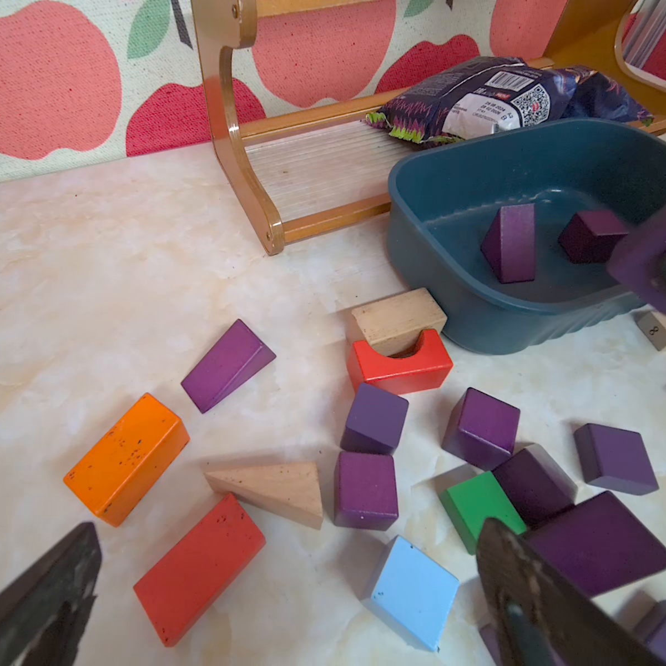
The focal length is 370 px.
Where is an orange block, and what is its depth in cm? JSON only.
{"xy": [129, 459], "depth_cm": 19.9}
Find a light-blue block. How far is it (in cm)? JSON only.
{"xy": [410, 593], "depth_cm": 16.3}
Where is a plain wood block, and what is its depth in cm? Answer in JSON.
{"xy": [281, 489], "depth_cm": 19.0}
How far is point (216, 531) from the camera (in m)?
0.19
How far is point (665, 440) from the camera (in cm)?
23.2
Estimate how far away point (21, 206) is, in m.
0.38
